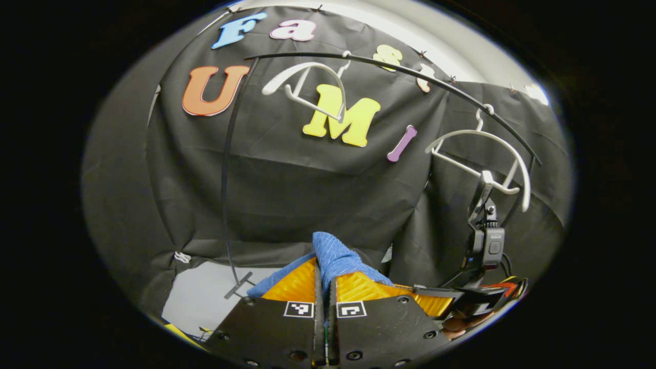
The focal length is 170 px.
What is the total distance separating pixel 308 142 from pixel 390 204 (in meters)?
0.649

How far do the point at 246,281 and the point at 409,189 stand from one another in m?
1.203

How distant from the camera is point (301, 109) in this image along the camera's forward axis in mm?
609

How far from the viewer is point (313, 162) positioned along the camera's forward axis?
0.727m

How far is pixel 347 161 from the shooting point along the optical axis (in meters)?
0.777

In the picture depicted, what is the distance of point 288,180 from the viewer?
0.722 meters

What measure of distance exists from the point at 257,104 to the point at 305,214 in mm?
637

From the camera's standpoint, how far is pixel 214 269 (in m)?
0.693

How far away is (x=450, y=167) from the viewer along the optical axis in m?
0.773

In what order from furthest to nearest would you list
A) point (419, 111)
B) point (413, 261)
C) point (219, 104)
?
point (413, 261)
point (419, 111)
point (219, 104)

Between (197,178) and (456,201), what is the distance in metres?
1.359

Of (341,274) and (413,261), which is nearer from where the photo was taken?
(341,274)

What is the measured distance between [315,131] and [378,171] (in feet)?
1.399

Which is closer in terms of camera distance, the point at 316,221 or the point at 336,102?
the point at 336,102

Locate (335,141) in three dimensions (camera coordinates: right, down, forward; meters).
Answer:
(0.036, -0.238, 0.720)

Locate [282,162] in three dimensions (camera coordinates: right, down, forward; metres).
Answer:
(-0.196, -0.119, 0.683)

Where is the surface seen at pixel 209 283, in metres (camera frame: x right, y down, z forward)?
(-0.682, 0.634, 0.584)

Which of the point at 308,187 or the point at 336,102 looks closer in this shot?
the point at 336,102

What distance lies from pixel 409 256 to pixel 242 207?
108.4 centimetres

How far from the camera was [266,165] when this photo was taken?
2.175ft

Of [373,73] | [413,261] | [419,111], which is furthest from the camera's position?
[413,261]

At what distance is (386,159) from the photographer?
844 millimetres

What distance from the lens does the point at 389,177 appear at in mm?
902
